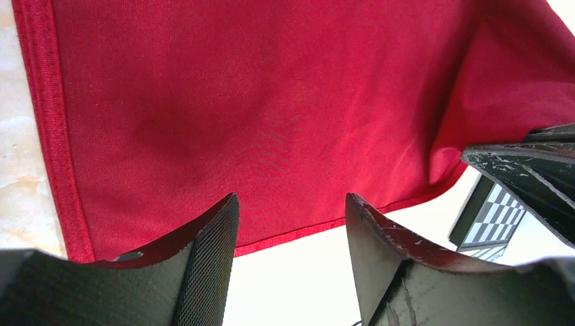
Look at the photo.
Operator: Is point (349, 288) at less than 60 centimetres from the camera? (yes/no)
Robot: Yes.
Operator: Does the gap between the lens and point (95, 159) exceed 5 centimetres? (yes/no)
Robot: Yes.
Operator: Could you estimate how far point (215, 34) is from the camera?
Robot: 13.6 centimetres.
Operator: Which is more close to camera, point (546, 205) or point (399, 113)?
Robot: Point (546, 205).
Operator: Depth check: which is nearer the camera, point (445, 162) or point (123, 200)?
Robot: Point (123, 200).
